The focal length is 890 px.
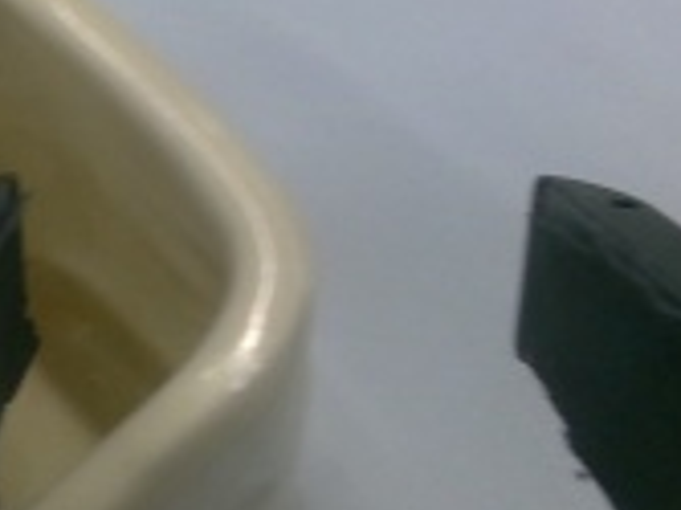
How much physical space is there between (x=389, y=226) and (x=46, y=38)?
12.0 centimetres

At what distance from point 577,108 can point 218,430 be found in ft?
0.55

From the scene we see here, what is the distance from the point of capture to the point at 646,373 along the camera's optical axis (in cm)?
8.3

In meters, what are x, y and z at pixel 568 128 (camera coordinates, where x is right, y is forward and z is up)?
(0.054, 0.224, 0.031)

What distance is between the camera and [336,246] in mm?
206

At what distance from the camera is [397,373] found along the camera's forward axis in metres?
0.19

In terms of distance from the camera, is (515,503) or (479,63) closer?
(515,503)

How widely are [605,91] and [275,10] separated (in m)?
0.09

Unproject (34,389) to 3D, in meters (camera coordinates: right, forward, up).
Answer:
(-0.066, 0.186, -0.029)

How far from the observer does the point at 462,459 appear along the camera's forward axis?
0.19 m

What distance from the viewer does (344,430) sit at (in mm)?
188

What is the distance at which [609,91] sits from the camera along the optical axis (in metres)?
0.23

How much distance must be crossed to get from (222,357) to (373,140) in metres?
0.14

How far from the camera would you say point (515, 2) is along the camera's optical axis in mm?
241

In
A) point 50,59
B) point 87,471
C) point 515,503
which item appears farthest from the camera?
point 515,503

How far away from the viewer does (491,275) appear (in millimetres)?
205

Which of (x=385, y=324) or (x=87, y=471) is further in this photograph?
(x=385, y=324)

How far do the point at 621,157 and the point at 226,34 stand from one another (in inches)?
4.02

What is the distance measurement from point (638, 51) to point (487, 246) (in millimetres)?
71

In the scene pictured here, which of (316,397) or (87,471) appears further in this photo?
(316,397)

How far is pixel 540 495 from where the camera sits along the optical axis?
18.6cm

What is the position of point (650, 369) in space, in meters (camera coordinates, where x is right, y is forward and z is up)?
(0.026, 0.083, -0.010)

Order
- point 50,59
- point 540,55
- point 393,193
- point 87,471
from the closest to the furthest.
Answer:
point 87,471
point 50,59
point 393,193
point 540,55
